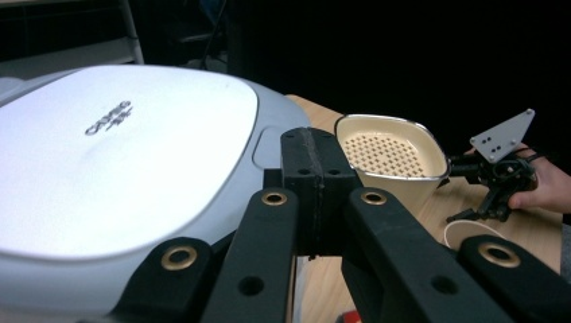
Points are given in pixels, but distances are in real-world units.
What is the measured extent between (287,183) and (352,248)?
26 millimetres

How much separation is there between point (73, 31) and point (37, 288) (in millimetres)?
2239

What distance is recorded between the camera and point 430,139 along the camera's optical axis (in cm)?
41.4

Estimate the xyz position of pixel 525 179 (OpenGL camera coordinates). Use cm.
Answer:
(33.3, -2.5, -40.2)

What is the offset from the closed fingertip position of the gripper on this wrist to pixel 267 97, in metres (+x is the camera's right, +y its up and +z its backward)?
(-0.017, 0.040, -0.095)

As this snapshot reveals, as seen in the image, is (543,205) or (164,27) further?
(164,27)

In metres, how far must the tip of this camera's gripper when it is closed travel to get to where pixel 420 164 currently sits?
0.347

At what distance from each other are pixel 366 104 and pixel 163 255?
1.378 metres

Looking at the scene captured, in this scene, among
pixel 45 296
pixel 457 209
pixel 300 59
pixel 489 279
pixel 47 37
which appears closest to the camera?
pixel 489 279

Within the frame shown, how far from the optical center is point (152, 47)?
210.2 centimetres

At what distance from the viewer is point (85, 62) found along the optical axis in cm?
174.5

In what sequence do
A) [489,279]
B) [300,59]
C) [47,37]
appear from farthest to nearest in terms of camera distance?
[47,37], [300,59], [489,279]

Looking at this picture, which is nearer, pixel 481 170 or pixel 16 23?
pixel 481 170

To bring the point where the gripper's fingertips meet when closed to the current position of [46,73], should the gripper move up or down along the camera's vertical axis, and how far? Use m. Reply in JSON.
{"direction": "up", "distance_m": 0.486}

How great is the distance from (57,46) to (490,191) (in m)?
2.252

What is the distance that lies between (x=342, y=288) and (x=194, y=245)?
0.344 meters

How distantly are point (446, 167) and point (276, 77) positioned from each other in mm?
1467

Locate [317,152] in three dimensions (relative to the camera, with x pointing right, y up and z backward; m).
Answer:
(0.011, 0.003, -0.103)

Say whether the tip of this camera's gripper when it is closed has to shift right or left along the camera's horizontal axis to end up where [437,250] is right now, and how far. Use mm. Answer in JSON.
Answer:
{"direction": "right", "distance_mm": 26}

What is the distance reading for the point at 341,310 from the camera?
343 millimetres

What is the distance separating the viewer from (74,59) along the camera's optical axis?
1.703 meters

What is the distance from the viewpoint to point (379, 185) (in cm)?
34.7

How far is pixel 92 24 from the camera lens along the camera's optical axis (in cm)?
183.1

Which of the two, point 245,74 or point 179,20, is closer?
point 245,74

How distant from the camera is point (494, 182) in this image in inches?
16.92

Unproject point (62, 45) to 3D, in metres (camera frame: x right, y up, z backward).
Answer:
(-1.352, 0.708, -1.756)

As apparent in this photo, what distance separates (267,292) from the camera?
0.165 ft
